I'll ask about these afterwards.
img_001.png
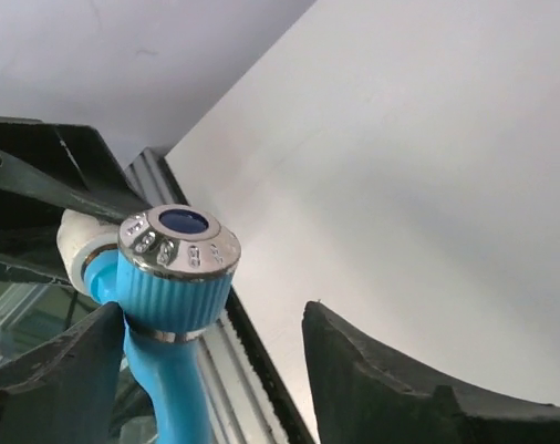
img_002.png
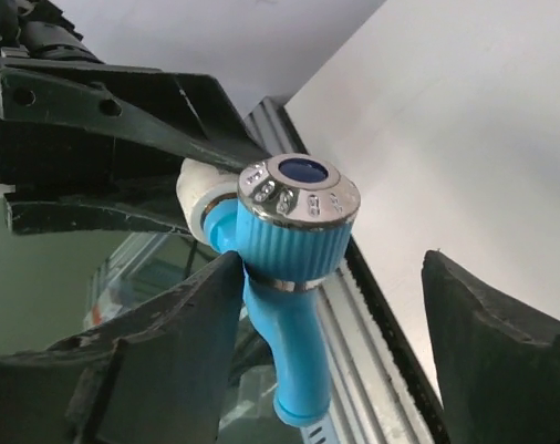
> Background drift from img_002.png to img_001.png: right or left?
Left.
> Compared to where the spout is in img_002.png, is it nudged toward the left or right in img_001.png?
Left.
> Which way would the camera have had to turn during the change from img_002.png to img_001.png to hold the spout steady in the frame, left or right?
Left.
